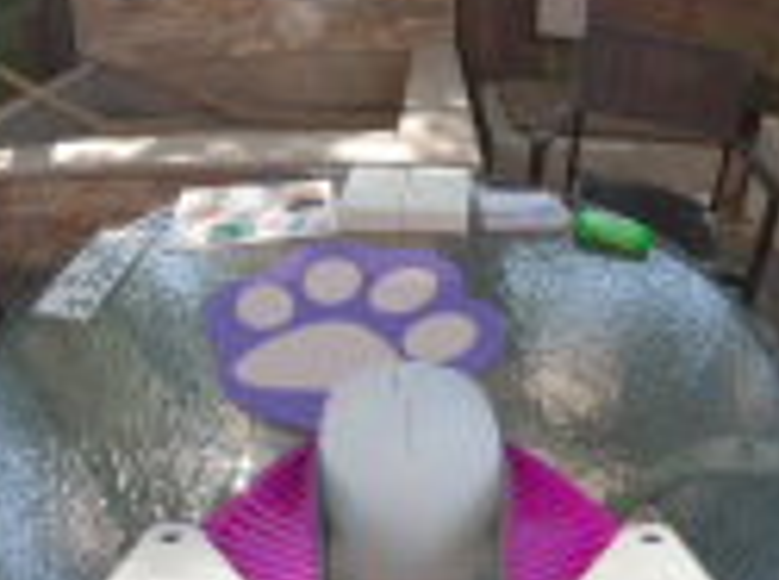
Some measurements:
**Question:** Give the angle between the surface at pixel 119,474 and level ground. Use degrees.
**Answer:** 0 deg

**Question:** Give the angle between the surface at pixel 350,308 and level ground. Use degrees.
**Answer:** 1 deg

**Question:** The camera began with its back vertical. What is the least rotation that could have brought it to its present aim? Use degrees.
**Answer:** 36 deg

